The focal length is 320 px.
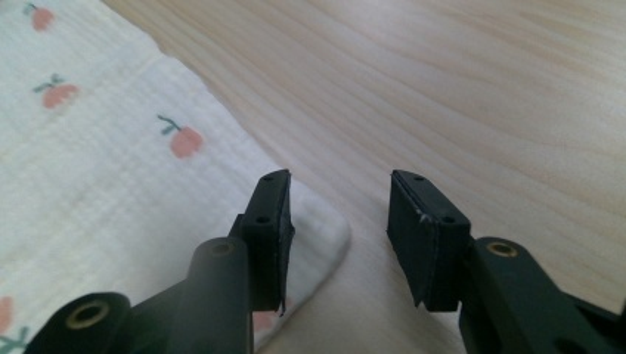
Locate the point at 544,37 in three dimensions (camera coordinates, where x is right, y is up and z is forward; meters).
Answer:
(0.107, 0.064, 0.147)

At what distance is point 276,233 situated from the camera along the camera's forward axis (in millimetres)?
71

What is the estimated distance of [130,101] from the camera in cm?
16.1

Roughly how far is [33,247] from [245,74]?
0.386ft

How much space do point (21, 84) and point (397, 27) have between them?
20.7 centimetres

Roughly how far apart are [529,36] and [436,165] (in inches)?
3.34

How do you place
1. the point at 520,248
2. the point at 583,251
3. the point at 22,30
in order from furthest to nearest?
the point at 22,30, the point at 583,251, the point at 520,248

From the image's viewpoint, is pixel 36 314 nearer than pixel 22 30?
Yes

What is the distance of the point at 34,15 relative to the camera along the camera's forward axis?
208mm

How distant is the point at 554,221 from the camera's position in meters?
0.11

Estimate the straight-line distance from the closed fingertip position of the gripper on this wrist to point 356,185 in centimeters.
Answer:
1.6

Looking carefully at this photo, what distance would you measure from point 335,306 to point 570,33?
161 mm

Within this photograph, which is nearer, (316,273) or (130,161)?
(316,273)

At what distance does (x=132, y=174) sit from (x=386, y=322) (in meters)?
0.12

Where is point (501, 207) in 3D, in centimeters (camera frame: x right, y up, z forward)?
(6.8, -1.1, 11.5)

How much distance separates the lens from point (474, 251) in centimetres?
6.7

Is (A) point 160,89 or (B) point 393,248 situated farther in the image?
(A) point 160,89

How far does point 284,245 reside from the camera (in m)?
0.08

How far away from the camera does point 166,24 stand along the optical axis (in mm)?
187

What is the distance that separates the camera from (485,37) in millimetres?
152

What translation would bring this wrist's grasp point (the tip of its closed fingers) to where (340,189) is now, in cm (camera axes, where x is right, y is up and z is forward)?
(0.2, 0.1, 1.3)

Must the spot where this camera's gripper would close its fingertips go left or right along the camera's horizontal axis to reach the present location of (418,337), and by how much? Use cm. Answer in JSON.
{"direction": "right", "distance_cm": 2.4}

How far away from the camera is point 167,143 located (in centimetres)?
14.6

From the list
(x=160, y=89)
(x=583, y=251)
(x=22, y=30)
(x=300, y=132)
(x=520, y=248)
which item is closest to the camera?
(x=520, y=248)

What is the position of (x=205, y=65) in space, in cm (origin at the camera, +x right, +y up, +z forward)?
(-5.5, 5.8, 16.7)

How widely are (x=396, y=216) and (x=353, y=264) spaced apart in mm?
31

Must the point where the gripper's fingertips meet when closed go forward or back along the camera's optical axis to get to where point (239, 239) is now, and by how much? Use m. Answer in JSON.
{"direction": "back", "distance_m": 0.042}
